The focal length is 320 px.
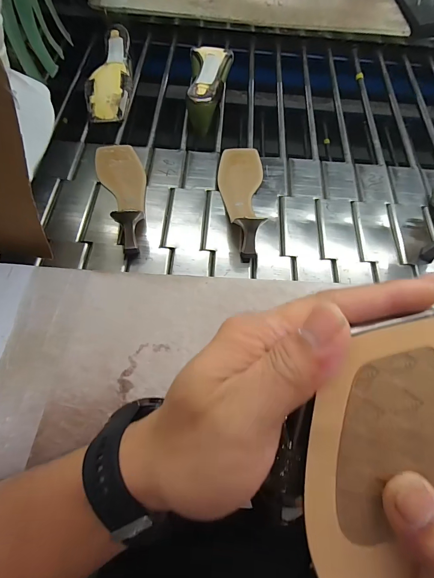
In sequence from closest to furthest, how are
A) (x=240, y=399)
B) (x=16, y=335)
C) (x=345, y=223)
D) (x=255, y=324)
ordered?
(x=240, y=399)
(x=255, y=324)
(x=16, y=335)
(x=345, y=223)

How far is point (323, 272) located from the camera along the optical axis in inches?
19.56

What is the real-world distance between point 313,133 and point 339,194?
0.547 ft

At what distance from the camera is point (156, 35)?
2.593ft

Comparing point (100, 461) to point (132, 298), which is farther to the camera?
point (132, 298)

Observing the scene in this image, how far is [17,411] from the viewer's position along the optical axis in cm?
33.4

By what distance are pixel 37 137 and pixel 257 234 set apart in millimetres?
331

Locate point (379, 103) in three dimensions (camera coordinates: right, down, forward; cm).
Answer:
(36.4, -41.8, 72.0)

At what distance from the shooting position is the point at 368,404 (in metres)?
0.138

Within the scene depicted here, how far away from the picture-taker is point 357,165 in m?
0.610

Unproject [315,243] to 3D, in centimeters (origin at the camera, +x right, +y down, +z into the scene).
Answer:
(16.1, -7.4, 52.2)

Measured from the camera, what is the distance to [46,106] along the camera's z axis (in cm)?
41.5

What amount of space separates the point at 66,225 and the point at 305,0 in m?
0.825

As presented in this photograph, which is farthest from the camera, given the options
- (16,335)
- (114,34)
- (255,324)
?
(114,34)

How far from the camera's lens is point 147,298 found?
1.337ft

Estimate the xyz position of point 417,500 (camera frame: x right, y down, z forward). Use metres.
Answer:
(0.081, 0.086, 0.130)

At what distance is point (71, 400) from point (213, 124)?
585mm

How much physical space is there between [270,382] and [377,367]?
49mm

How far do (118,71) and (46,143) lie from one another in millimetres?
322

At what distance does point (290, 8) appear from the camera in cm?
78.7

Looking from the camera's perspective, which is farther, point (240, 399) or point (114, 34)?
point (114, 34)

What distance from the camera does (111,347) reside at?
0.374 meters

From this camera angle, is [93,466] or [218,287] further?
[218,287]
